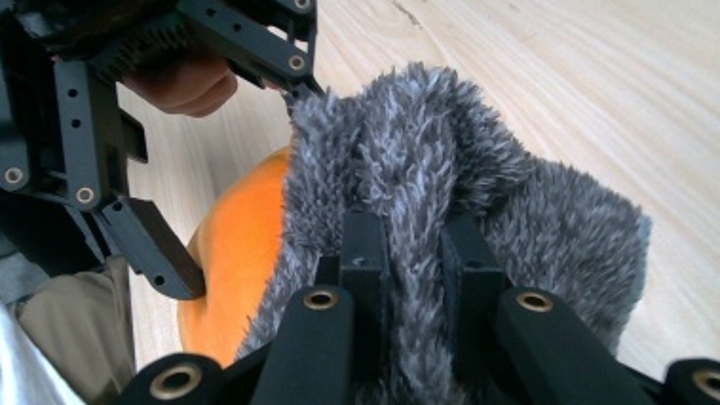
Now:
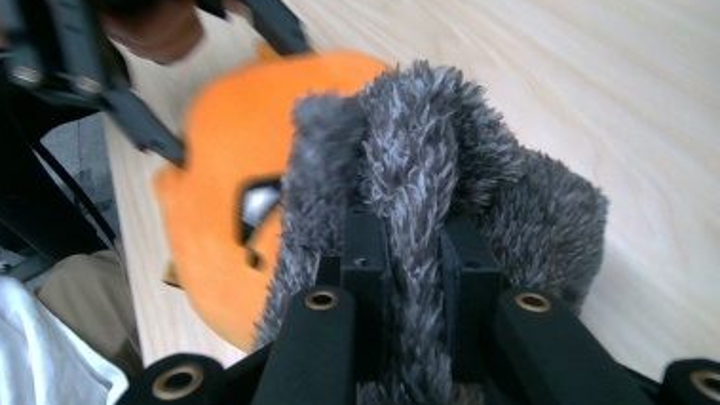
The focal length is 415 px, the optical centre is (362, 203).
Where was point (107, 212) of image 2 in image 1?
hidden
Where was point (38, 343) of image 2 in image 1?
[15, 381]
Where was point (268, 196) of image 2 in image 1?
hidden
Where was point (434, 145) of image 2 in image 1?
moved
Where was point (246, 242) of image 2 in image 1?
hidden
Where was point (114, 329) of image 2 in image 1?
[99, 368]
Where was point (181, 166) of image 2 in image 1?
moved
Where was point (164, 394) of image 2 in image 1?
on the gripper
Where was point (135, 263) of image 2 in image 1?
[140, 319]
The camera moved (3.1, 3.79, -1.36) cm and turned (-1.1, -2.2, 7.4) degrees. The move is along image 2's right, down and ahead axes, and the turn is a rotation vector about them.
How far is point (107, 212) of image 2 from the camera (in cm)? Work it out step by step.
Match in image 1: hidden, so can't triangulate
Estimated depth ≈ 128.3 cm
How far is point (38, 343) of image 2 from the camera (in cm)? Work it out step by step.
Match in image 1: (15, 381)
Lens distortion: small
With the camera's turn undone = (15, 381) rotated by (1.1, 2.2, -7.4) degrees = (68, 407)
Shift in y = 407 − 343 = 64 px
Pixels from centre = 407 − 203 = 204 px
Depth = (focal length × move down − pixels from centre × move ahead) ÷ shift = (415 × 3.79 − 204 × (-1.36)) ÷ 64 = (1572.85 − (-277.44)) ÷ 64 = 1850.29 ÷ 64 = 28.9 cm
